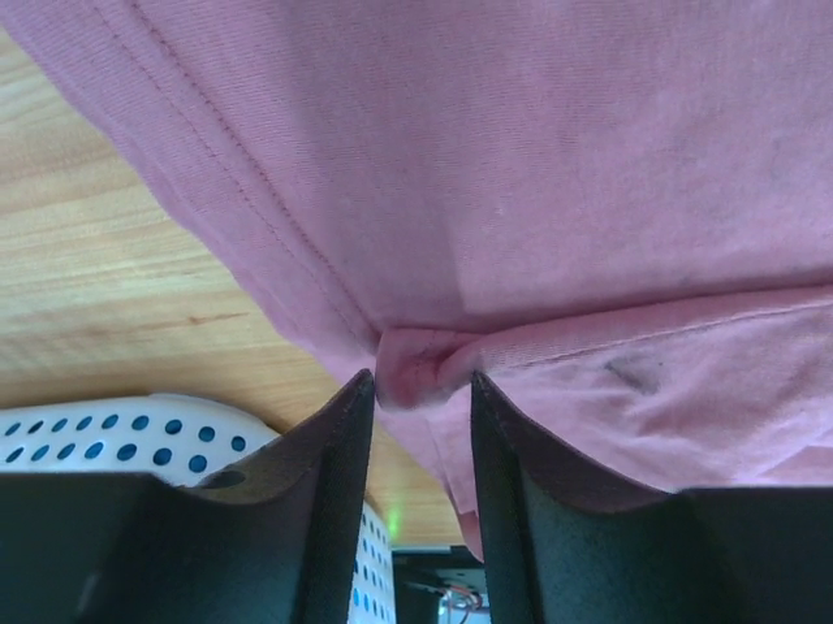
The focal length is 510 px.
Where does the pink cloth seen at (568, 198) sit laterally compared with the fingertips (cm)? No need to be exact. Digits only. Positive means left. -3
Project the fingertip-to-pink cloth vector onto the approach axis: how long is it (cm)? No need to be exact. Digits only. 1
